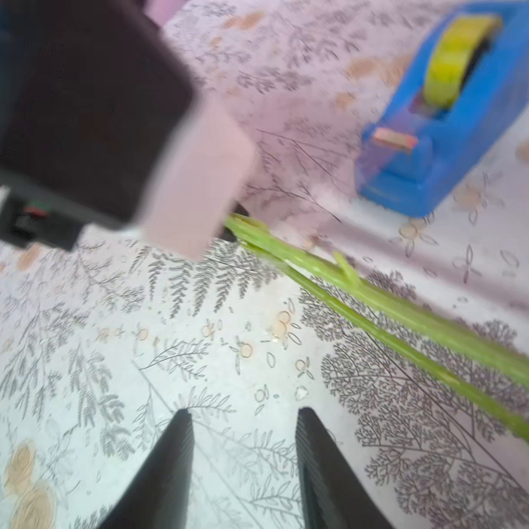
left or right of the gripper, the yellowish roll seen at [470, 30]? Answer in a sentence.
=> Relative to the gripper, the yellowish roll seen at [470, 30] is on the right.
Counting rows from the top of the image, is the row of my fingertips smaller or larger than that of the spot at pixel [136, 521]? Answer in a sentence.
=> The row number is smaller for the fingertips.
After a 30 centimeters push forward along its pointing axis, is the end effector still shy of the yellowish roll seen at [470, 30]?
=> no
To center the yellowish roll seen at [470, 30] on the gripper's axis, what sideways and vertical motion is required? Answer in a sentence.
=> The in-plane displacement from the gripper axis to the yellowish roll seen at [470, 30] amounts to 11.7 centimeters right and 11.9 centimeters up.
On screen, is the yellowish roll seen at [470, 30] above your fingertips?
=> Yes.
